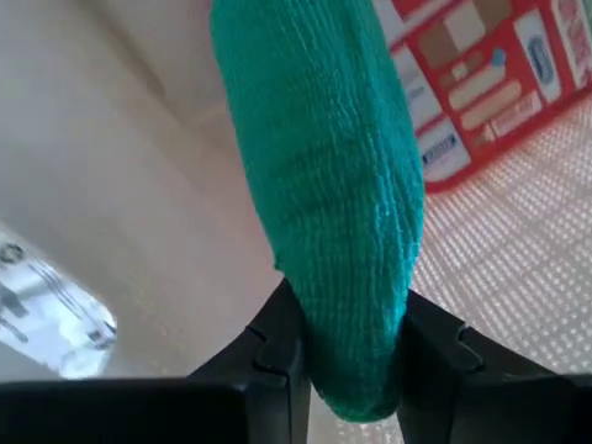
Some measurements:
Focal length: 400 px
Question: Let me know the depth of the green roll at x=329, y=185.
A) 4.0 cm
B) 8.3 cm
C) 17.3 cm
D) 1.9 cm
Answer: B

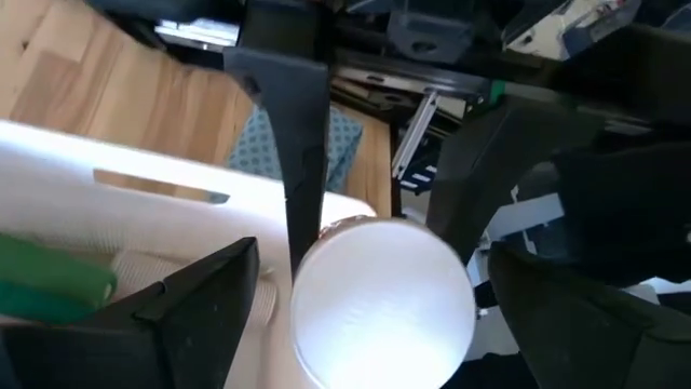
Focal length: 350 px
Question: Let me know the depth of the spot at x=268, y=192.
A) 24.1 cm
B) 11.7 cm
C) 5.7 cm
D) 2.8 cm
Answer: A

